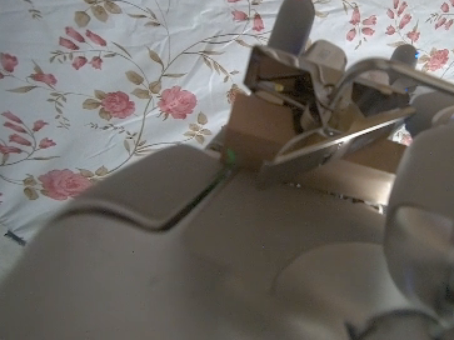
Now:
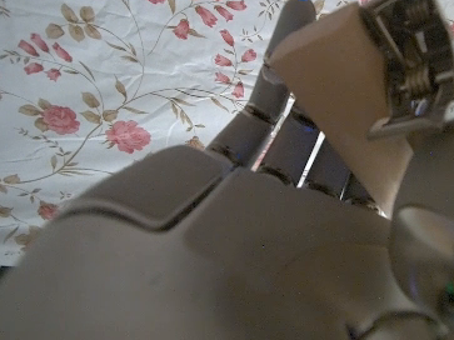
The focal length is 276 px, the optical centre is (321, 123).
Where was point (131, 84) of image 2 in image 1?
[163, 49]
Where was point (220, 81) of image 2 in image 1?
[238, 20]
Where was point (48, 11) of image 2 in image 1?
[69, 0]
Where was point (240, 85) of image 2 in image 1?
[258, 17]
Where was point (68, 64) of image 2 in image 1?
[104, 48]
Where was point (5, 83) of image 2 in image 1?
[63, 84]
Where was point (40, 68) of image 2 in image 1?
[84, 60]
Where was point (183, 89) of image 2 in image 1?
[208, 39]
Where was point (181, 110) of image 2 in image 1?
[214, 61]
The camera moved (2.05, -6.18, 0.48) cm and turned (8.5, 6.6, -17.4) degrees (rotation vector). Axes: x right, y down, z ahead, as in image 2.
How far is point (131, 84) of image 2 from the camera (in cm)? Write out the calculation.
Same point in image 1: (163, 49)
Lens distortion: small, but non-square pixels can throw off triangulation
Depth by eye ≈ 38.3 cm
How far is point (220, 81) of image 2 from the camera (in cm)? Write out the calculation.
Same point in image 1: (238, 20)
Lens distortion: small, but non-square pixels can throw off triangulation
Depth by eye ≈ 40.9 cm
